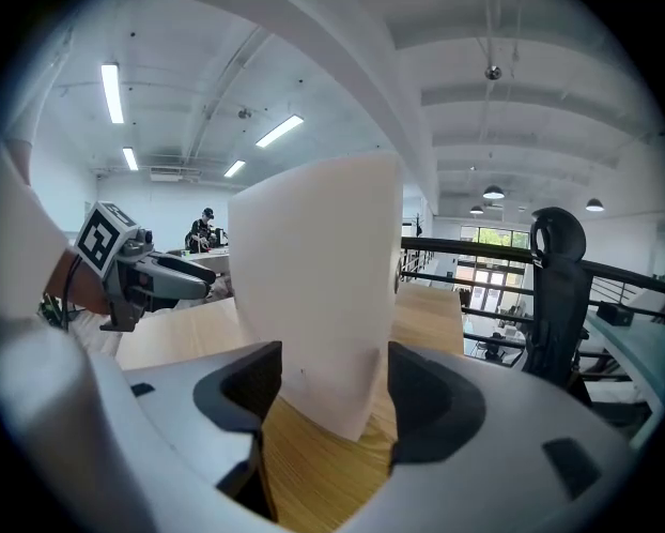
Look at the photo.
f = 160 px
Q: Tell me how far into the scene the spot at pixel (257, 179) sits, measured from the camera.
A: 525 cm
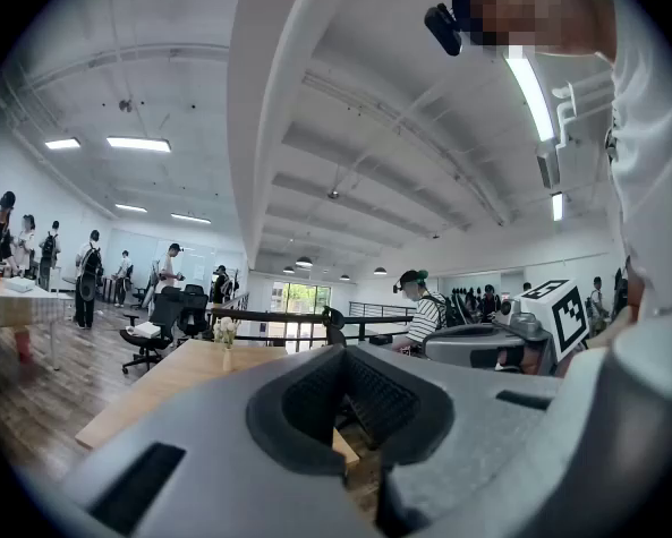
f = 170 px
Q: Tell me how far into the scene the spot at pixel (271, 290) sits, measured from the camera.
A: 614 cm
